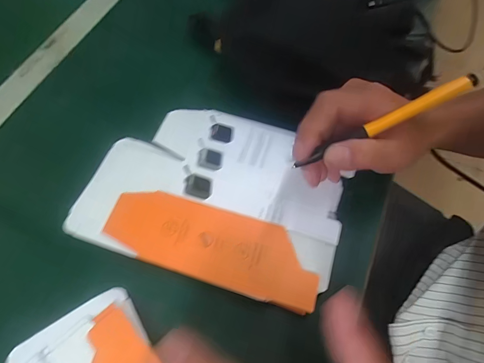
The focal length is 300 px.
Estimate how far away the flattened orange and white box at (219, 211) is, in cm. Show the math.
Endpoints: (102, 160), (339, 239)
Actual size ≈ 22.8 cm
Size in the image = sqrt((339 - 102)^2 + (239 - 160)^2) = 250 px
Distance from the camera = focal length * actual size / size in the image = 300 * 22.8 / 250 = 27.4 cm
